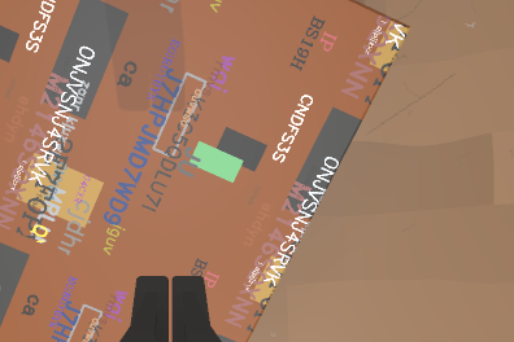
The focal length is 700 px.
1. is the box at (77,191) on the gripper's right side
no
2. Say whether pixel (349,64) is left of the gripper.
no
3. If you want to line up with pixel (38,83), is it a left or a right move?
left
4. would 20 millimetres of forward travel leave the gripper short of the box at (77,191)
yes
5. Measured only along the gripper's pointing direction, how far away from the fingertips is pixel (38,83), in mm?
~32 millimetres
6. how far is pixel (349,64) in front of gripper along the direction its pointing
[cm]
~3.1 centimetres
